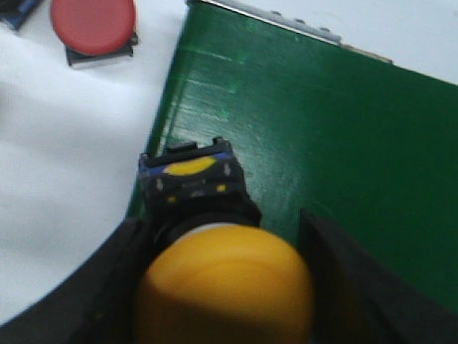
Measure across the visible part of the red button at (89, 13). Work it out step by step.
Real size ≈ 3.7 cm
Edge pixels: (51, 13), (135, 13)
Size in pixels = 135 − 51 = 84 px
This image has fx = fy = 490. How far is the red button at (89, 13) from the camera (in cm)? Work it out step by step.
Depth = focal length × real size ÷ size in pixels = 490 × 3.7 ÷ 84 = 21.6 cm
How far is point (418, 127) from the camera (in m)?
0.263
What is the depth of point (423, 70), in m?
0.341
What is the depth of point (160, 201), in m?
0.129
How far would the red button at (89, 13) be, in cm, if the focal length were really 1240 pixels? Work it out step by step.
Depth = focal length × real size ÷ size in pixels = 1240 × 3.7 ÷ 84 = 54.6 cm
